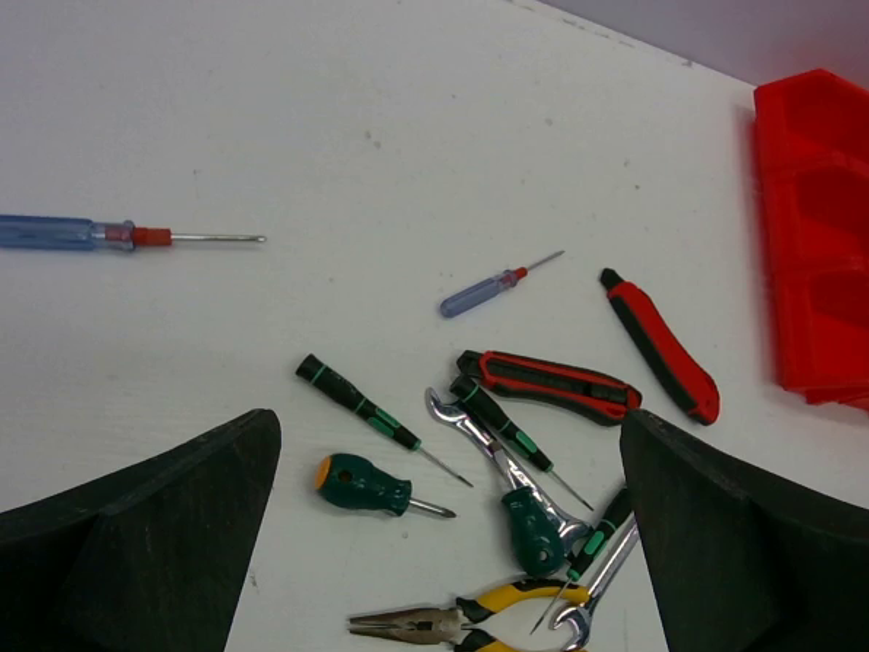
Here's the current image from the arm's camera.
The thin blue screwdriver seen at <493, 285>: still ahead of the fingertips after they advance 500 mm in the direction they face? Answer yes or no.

No.

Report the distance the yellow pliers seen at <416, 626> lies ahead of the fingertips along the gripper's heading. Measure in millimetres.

13

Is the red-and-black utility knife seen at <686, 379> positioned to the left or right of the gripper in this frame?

right

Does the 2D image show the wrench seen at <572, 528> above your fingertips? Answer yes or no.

No.

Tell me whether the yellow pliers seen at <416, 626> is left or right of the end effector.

left

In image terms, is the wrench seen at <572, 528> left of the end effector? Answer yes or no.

No.

